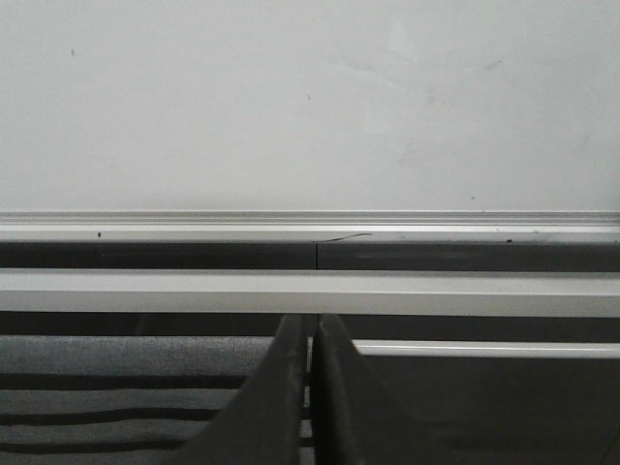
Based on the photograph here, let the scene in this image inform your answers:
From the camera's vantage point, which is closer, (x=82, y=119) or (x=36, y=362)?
(x=82, y=119)

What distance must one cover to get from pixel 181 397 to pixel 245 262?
135 millimetres

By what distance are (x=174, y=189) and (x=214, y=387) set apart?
0.165m

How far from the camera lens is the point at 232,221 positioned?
26.3 centimetres

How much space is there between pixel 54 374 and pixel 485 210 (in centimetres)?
30.8

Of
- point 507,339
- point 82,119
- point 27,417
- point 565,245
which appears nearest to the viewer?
point 82,119

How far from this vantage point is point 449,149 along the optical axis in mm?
233

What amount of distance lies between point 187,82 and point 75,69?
5.1cm

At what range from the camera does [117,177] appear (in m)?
0.251

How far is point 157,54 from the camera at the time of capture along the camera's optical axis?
0.215 m

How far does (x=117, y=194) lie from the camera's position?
256 mm

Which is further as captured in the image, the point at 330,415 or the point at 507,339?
the point at 507,339

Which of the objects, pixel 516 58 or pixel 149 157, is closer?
pixel 516 58

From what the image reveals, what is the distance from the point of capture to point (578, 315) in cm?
29.1

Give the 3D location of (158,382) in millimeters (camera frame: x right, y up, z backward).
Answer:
(-108, -120, -341)

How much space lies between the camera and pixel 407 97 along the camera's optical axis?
0.218 metres

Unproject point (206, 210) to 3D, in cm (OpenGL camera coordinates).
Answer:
(-5.7, 0.1, -26.0)

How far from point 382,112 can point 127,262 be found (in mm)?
176

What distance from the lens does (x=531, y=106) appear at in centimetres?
21.8

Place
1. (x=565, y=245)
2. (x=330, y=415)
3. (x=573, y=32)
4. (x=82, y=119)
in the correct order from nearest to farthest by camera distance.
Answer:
1. (x=330, y=415)
2. (x=573, y=32)
3. (x=82, y=119)
4. (x=565, y=245)

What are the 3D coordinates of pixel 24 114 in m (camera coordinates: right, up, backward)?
(-0.139, 0.048, -0.234)

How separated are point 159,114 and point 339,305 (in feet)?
0.496

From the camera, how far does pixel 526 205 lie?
0.820 feet
